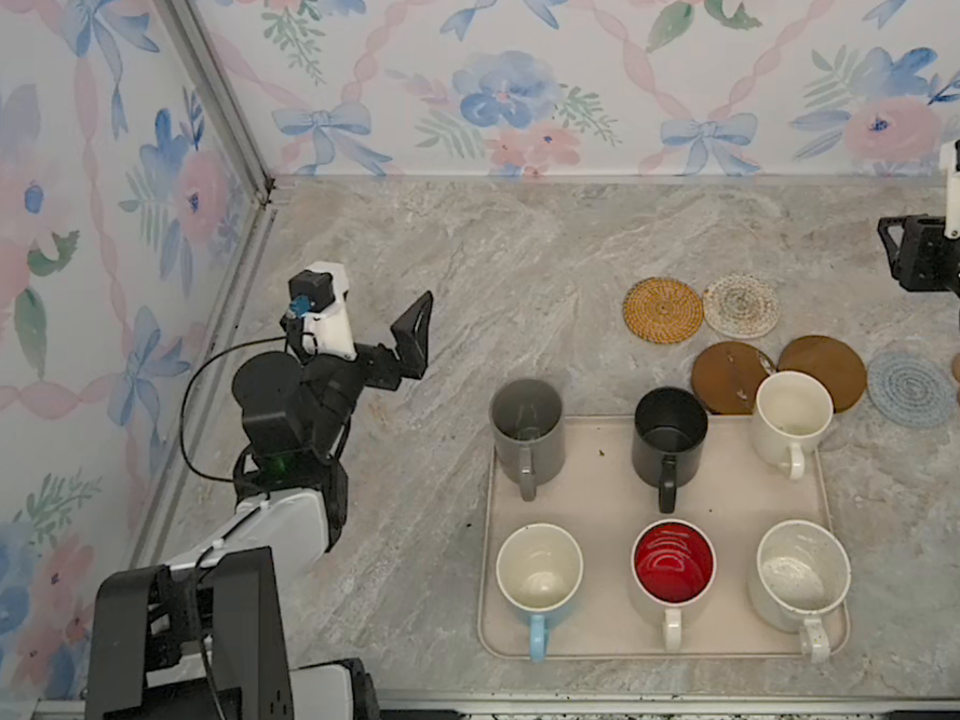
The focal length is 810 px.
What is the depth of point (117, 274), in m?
0.901
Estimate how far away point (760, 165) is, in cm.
125.2
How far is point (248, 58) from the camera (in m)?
1.102
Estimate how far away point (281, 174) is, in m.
1.255
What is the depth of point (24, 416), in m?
0.754
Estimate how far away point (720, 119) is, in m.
1.182
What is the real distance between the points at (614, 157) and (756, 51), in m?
0.265
